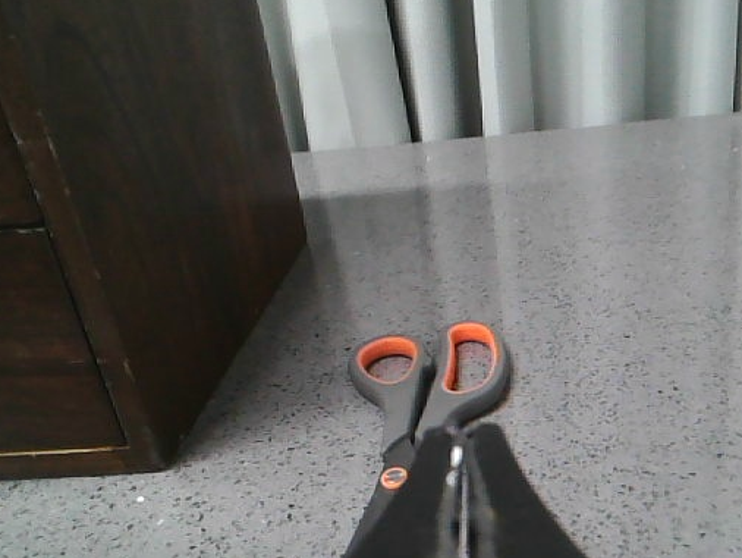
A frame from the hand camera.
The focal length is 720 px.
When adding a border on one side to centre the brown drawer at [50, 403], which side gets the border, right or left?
left
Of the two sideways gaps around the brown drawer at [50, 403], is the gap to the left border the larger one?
no
